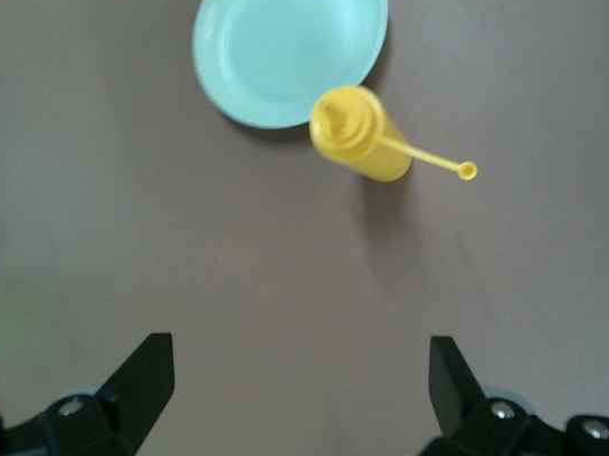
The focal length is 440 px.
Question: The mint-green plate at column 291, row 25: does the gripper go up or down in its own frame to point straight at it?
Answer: up

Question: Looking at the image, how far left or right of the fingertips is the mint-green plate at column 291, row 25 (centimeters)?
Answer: left by 2.9cm

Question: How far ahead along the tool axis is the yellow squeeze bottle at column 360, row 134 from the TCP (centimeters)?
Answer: 9.8cm

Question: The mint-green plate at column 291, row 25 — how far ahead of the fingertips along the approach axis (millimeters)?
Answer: 297mm

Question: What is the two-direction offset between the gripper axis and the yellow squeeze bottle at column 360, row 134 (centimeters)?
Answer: right by 2.7cm / up by 7.9cm

